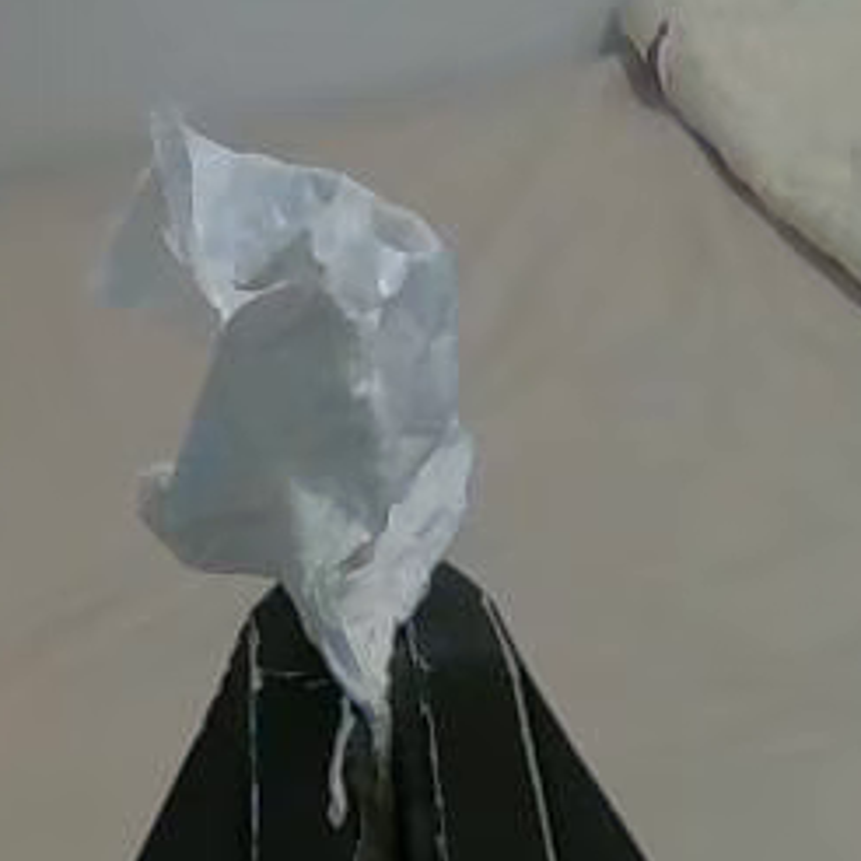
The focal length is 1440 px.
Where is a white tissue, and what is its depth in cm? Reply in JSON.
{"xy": [316, 477], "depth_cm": 9.2}
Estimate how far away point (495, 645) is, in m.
0.088
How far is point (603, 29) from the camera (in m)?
0.948
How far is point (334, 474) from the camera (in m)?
0.091
